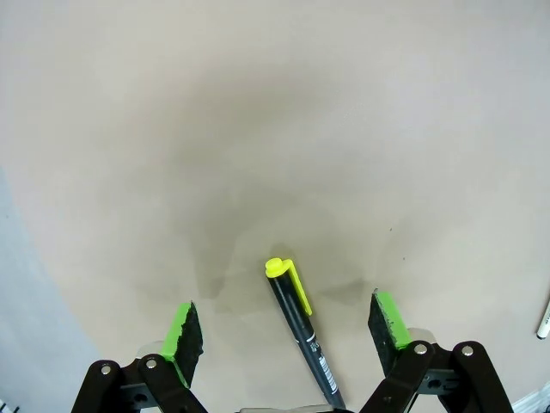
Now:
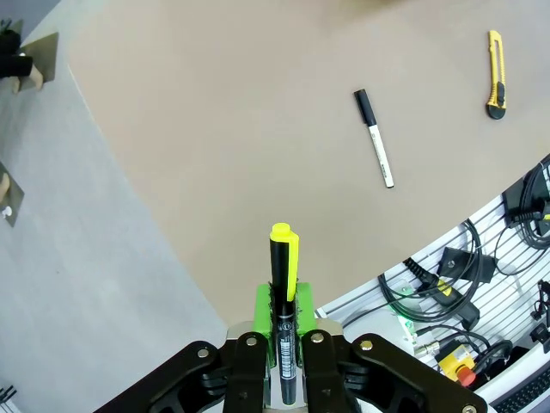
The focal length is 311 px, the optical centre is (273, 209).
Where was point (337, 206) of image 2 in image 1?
hidden
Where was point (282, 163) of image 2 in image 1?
[407, 277]
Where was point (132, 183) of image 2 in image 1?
[33, 222]
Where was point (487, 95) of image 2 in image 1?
out of view
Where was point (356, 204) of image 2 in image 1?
hidden
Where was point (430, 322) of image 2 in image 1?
out of view
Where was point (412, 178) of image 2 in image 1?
out of view
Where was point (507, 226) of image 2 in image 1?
out of view
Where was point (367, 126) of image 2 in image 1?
out of view
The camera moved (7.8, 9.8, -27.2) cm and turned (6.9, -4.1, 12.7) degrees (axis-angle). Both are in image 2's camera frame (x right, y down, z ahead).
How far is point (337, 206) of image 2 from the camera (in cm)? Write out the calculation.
In image 1: hidden, so can't triangulate
Estimated depth ≈ 42.0 cm
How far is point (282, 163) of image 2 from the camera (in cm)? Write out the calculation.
In image 1: (407, 277)
Lens distortion: too large to triangulate
Estimated depth ≈ 41.3 cm
